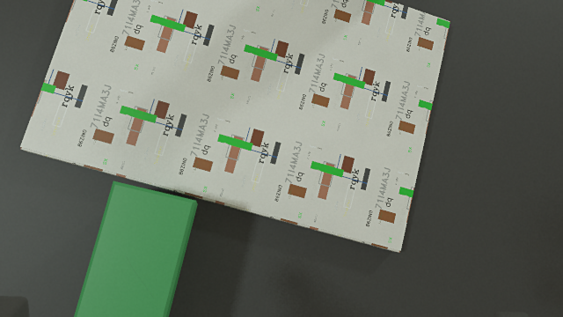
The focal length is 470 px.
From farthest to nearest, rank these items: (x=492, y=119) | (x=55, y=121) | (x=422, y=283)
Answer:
1. (x=492, y=119)
2. (x=422, y=283)
3. (x=55, y=121)

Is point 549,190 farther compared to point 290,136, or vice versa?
point 549,190

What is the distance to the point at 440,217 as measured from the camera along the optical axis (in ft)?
0.890

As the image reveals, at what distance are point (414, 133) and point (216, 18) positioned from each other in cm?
12.6

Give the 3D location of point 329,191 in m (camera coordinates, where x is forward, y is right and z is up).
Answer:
(0.252, 0.026, -0.018)

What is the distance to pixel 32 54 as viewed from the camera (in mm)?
246

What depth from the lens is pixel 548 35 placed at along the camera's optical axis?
299 mm

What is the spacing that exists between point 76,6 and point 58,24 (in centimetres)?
1.7

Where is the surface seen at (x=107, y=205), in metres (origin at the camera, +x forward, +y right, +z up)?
(0.191, -0.071, -0.019)

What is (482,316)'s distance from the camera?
268mm

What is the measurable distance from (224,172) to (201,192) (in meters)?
0.016

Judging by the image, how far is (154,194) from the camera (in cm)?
19.4

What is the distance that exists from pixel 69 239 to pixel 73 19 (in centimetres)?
11.2

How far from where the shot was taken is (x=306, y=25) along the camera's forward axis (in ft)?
0.858

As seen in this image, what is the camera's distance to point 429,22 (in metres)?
0.274

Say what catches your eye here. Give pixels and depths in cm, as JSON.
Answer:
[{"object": "block", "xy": [136, 254], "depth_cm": 19.0}, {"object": "book", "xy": [251, 105], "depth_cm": 25.1}]

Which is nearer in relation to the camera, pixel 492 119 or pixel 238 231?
pixel 238 231

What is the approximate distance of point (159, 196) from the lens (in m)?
0.194
